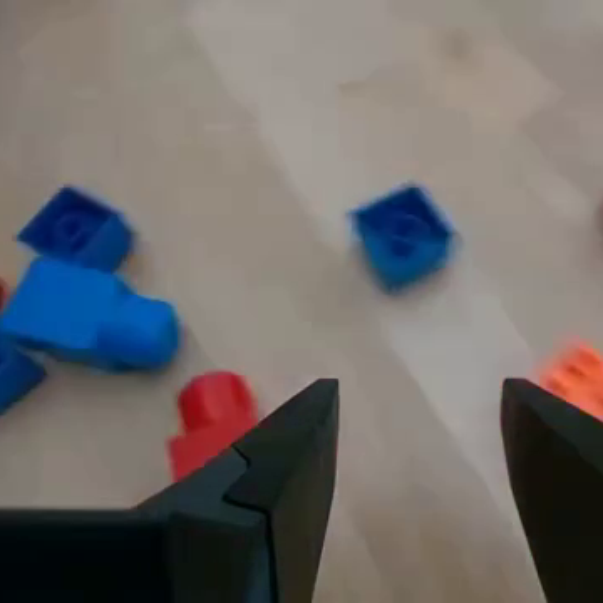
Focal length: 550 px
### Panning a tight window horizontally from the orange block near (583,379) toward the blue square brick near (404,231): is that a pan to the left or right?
left

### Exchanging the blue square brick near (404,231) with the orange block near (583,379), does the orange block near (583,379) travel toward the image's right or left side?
left

